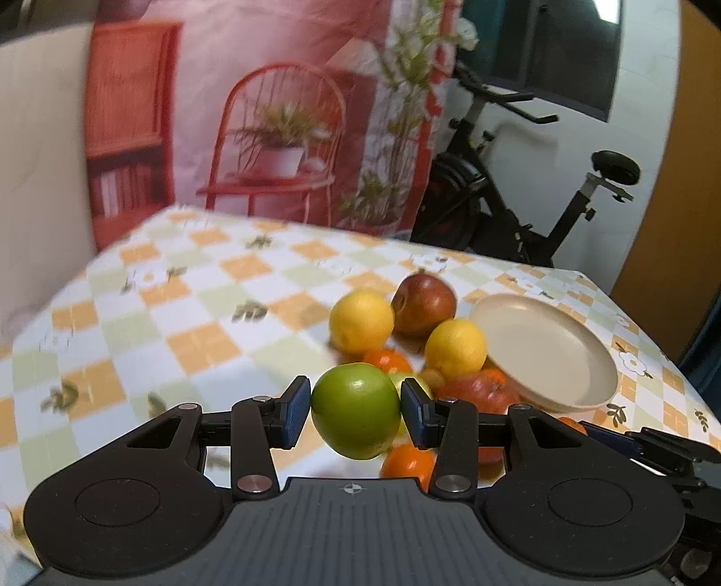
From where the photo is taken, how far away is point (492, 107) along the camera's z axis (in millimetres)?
1264

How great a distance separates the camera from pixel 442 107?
1083 millimetres

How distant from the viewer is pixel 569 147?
106.8 centimetres

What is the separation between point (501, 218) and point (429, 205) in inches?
13.45

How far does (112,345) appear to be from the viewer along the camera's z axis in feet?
0.683

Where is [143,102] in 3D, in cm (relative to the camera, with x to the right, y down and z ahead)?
(-42.4, -39.0, 45.8)

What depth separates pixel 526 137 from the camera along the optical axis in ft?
3.929

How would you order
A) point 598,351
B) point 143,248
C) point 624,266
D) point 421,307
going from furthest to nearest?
1. point 624,266
2. point 143,248
3. point 598,351
4. point 421,307

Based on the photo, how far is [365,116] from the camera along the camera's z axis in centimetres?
88.0

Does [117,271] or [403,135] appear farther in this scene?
[403,135]

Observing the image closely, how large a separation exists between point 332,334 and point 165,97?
0.616 metres

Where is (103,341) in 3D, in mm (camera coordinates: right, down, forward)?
(-206, 30, 208)

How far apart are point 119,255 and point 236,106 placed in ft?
1.589

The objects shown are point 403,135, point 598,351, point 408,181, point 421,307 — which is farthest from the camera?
point 408,181

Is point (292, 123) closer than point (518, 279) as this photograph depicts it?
No

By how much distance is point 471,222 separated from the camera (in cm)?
126.9

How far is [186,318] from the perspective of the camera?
25.7cm

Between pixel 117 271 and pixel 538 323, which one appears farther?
pixel 538 323

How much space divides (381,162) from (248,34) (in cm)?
61.3

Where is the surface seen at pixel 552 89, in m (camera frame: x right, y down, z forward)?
(0.852, -0.956, 1.092)

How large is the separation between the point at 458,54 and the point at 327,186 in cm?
121.7

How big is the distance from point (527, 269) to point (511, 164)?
1029mm

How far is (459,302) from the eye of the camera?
0.375 meters
